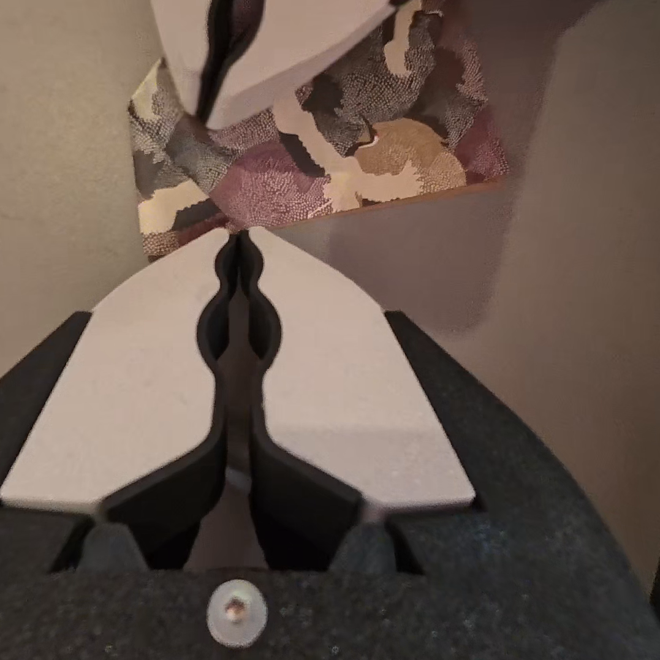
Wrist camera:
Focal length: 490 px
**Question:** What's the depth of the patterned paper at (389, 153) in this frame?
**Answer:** 6 in

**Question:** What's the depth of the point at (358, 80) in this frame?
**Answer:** 6 in

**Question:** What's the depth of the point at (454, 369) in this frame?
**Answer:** 3 in

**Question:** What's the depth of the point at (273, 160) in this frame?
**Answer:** 6 in

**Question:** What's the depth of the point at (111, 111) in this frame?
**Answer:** 5 in

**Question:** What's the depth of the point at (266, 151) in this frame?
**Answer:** 6 in

